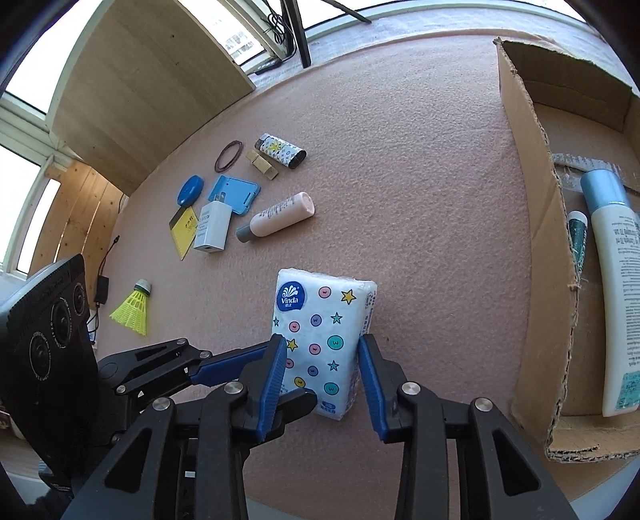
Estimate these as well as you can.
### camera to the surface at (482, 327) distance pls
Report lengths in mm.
around 116 millimetres

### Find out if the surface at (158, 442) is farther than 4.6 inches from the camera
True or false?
false

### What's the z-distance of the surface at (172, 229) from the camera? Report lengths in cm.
around 31.2 centimetres

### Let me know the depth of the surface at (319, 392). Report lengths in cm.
around 12.4 centimetres

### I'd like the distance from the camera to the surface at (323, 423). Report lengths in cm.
around 14.4 centimetres

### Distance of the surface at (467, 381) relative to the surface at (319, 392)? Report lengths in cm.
around 8.3 centimetres

